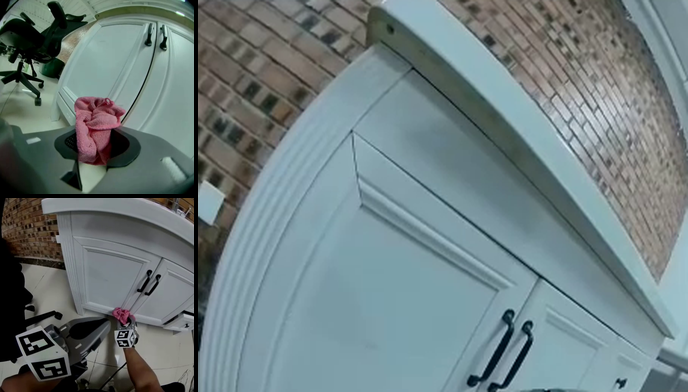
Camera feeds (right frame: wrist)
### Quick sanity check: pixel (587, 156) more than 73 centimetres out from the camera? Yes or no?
yes

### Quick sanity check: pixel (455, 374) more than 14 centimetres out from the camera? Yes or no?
yes

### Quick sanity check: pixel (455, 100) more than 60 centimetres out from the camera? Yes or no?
no

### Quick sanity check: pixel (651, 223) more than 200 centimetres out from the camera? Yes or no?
no

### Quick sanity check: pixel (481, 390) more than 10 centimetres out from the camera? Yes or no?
yes

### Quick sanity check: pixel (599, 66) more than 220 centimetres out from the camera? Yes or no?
no

